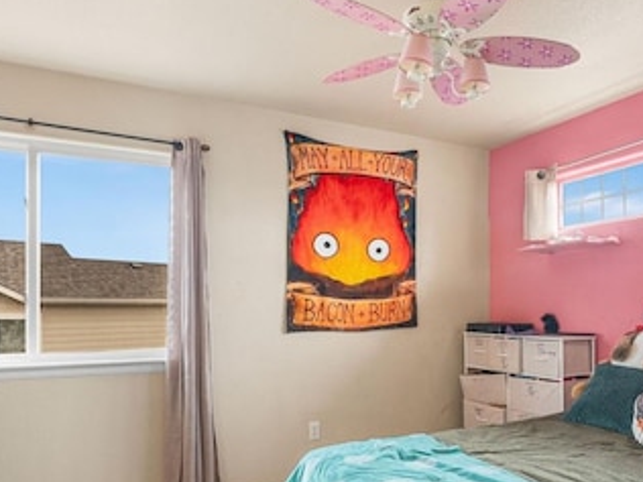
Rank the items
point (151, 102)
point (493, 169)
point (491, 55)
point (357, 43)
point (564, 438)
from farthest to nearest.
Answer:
point (493, 169) > point (151, 102) > point (357, 43) > point (564, 438) > point (491, 55)

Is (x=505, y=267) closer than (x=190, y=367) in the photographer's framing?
No

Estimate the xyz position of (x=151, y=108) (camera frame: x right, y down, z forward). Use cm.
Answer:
(-96, -75, 358)

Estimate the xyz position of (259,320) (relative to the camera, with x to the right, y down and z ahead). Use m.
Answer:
(-0.38, 0.53, 3.67)

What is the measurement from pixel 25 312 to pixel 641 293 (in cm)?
352

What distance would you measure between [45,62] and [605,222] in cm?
330

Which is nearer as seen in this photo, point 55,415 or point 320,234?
point 55,415

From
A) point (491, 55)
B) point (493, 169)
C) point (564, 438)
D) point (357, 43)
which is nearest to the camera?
point (491, 55)

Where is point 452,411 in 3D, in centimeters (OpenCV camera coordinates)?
(104, 135, 410)

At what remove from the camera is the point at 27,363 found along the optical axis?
3234 mm

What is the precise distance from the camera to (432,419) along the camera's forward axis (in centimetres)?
403

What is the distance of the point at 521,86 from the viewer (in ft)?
10.4

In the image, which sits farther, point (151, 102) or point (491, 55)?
point (151, 102)

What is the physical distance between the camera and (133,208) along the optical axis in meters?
3.67

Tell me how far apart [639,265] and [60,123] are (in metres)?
3.39

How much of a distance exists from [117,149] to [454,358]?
271cm

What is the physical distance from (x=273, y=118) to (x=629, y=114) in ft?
7.31

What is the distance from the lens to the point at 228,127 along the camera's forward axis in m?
3.72

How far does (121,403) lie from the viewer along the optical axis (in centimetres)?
333

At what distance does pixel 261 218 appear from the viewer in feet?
12.3

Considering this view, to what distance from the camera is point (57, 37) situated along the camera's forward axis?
2.99m

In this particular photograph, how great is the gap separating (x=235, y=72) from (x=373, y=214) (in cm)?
133

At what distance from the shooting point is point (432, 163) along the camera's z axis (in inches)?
167
